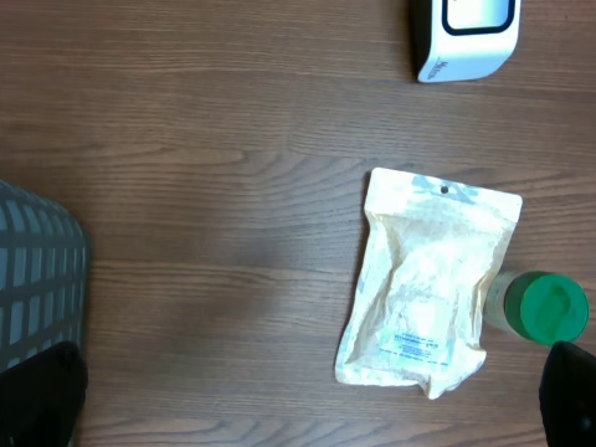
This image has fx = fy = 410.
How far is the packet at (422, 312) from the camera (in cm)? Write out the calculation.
True size ≈ 21.5 cm
Edge pixels: (410, 384), (447, 181)
Apparent size = √((447 − 410)² + (384 − 181)²) = 206 px
Distance from the camera = focal length × true size ÷ apparent size = 410 × 21.5 ÷ 206 = 42.8 cm
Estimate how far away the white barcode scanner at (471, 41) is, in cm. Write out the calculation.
True size ≈ 10.0 cm
Edge pixels: (412, 41), (517, 41)
Apparent size = 517 − 412 = 105 px
Distance from the camera = focal length × true size ÷ apparent size = 410 × 10.0 ÷ 105 = 39.0 cm
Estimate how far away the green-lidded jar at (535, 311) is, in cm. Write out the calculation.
True size ≈ 6.3 cm
Edge pixels: (527, 338), (549, 272)
Apparent size = √((549 − 527)² + (338 − 272)²) = 70 px
Distance from the camera = focal length × true size ÷ apparent size = 410 × 6.3 ÷ 70 = 36.9 cm
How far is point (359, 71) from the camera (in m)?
0.443
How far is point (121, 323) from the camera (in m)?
0.417
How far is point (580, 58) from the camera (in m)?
0.461
